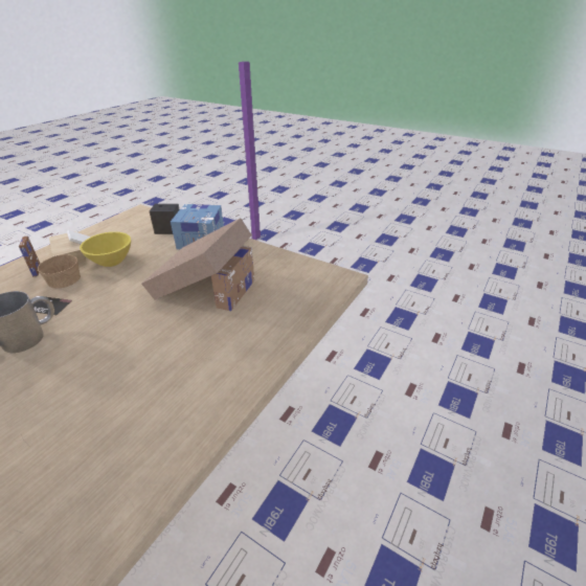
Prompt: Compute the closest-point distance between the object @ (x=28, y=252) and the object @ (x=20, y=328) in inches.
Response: ~8 inches

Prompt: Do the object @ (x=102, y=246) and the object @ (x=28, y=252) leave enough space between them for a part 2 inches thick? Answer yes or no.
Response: Yes

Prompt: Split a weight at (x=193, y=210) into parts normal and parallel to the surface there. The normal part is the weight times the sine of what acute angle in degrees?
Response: ~90 deg

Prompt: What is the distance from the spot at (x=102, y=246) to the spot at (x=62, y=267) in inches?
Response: ~4 inches

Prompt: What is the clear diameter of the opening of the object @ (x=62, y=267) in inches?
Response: ~3 inches

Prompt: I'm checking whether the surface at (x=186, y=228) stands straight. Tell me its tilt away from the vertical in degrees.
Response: ~0 deg

